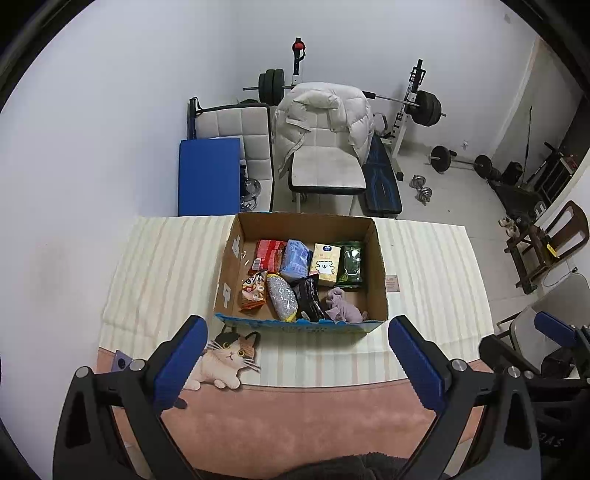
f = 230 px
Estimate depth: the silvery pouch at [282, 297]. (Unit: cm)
approx. 49.5 centimeters
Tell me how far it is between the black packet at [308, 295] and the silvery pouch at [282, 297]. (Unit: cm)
approx. 5.8 centimeters
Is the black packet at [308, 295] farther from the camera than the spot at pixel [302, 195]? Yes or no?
no
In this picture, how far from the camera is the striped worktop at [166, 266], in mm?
approx. 568 millimeters
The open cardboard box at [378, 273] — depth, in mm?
approx. 475 millimeters
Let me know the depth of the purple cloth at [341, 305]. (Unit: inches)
approx. 18.7 inches
